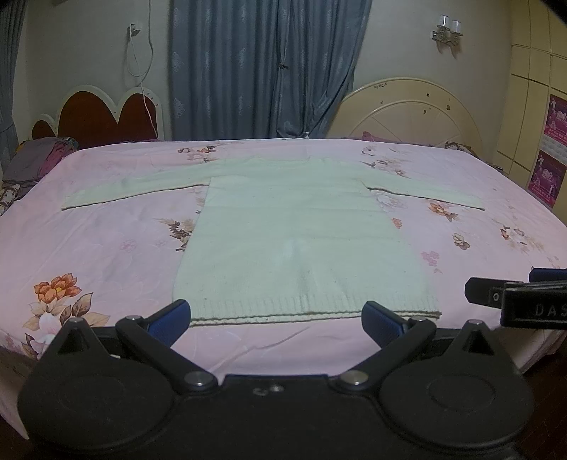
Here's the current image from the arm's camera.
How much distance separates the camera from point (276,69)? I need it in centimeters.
154.8 cm.
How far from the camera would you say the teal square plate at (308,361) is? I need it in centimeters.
This image doesn't seem to have a teal square plate in it.
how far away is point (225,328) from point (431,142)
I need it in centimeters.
240.7 cm.
